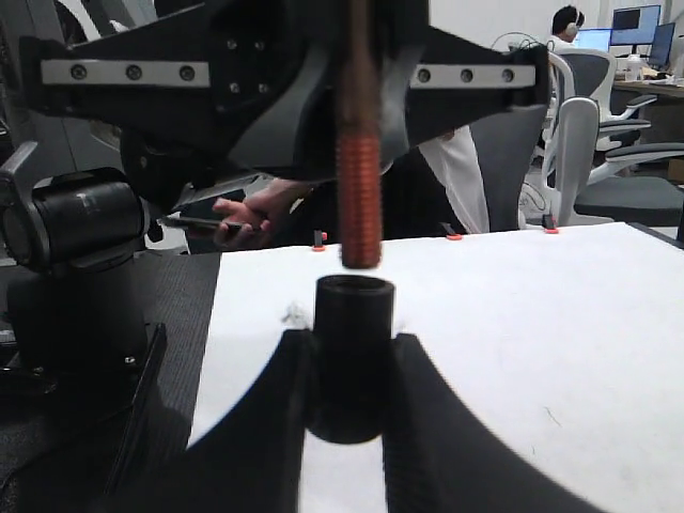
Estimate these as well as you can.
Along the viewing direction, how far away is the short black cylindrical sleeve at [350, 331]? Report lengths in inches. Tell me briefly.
Around 4.2 in.
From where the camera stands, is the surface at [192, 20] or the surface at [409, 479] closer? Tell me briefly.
The surface at [409, 479], I think.
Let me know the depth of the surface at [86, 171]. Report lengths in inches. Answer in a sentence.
It's 15.9 in away.
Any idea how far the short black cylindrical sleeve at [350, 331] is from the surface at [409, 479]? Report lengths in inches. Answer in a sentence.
It comes to 1.5 in.
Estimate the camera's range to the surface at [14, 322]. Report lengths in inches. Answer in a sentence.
Its depth is about 16.6 in.
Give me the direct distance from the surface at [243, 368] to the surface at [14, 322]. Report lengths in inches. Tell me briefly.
roughly 7.3 in
